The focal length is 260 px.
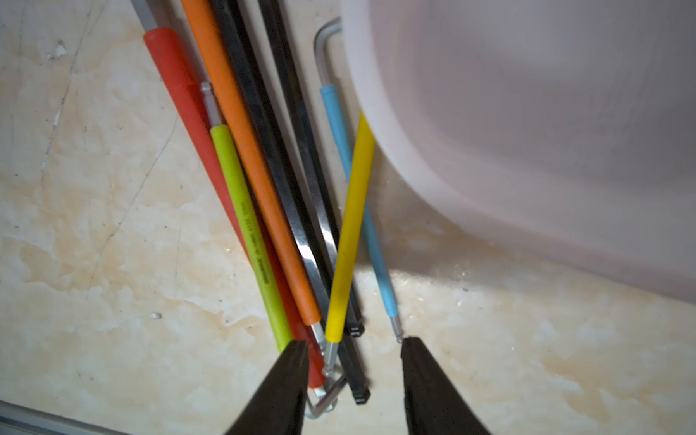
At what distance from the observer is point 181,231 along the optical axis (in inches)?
5.85

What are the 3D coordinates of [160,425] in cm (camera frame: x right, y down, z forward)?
(-13.7, 14.2, 19.4)

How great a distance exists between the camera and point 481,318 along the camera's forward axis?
0.454 ft

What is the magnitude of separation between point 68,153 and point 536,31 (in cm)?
23.7

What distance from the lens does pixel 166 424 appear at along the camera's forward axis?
0.630ft

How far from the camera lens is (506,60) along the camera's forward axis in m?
0.104

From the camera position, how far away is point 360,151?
0.378ft

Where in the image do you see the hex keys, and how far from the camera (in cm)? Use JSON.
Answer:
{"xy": [267, 203], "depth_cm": 12.7}

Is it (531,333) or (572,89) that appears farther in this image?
(531,333)

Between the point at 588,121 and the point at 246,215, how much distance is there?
0.496 feet

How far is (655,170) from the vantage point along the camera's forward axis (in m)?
0.105

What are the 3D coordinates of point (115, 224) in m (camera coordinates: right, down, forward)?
(-0.136, 0.004, 0.154)

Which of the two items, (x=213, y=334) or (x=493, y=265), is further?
(x=213, y=334)

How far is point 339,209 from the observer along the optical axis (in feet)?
0.439

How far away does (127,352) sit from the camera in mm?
179

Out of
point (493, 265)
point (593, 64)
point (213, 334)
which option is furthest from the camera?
point (213, 334)

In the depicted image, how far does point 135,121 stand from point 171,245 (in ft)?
0.211

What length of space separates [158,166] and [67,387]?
0.618 ft
